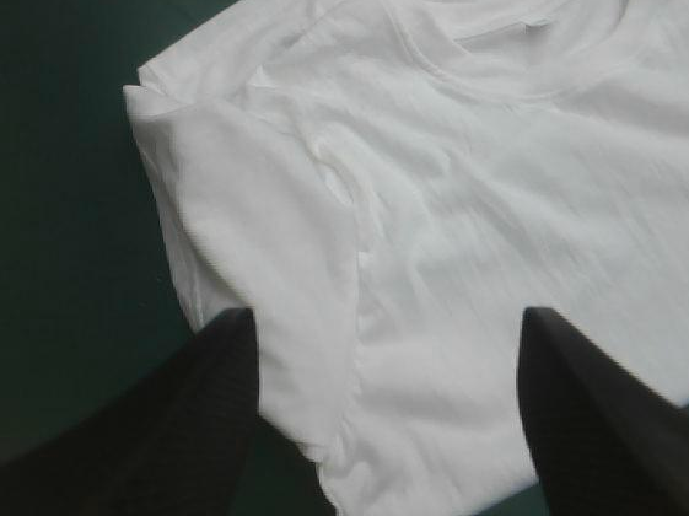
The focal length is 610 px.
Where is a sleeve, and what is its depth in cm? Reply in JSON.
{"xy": [260, 236], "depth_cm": 28.1}
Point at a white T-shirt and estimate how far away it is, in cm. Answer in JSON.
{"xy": [538, 119], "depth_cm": 34.9}
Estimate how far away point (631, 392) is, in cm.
8.5
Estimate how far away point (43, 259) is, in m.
0.298
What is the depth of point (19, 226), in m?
0.302
